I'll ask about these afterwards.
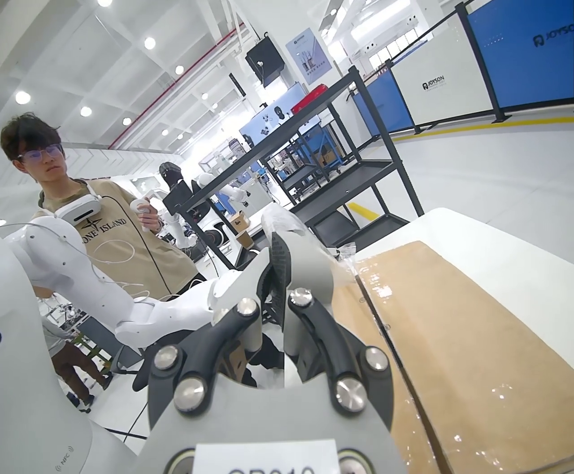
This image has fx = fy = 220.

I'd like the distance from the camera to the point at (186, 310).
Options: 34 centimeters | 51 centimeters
51 centimeters
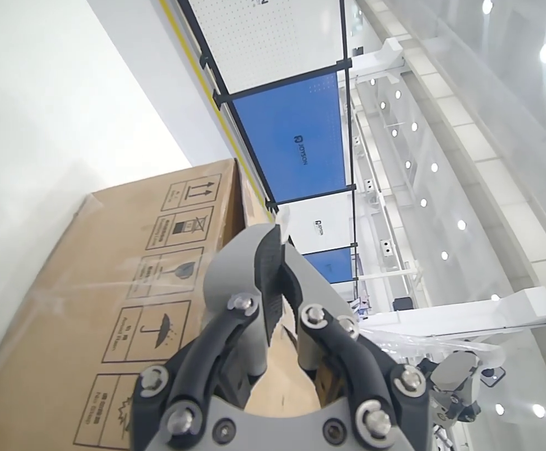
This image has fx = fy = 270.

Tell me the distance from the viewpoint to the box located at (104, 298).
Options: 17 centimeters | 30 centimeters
17 centimeters
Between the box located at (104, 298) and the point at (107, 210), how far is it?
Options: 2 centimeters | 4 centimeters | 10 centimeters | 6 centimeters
10 centimeters
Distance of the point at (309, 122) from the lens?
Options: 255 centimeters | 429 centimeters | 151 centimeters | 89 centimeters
255 centimeters
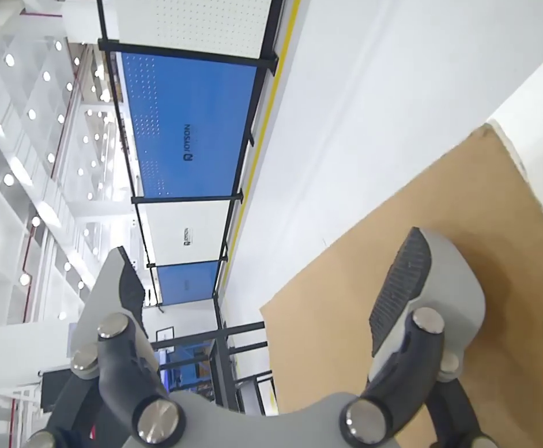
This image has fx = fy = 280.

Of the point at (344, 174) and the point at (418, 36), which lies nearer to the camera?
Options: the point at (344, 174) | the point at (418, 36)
the point at (418, 36)
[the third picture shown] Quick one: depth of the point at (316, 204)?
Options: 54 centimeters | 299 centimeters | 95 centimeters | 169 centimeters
169 centimeters
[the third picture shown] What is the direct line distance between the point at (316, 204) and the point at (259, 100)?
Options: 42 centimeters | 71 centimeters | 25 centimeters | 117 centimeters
117 centimeters
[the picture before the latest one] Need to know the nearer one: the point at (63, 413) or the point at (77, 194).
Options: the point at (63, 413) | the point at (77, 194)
the point at (63, 413)
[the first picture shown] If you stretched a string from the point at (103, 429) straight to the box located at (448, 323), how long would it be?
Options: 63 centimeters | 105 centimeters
63 centimeters
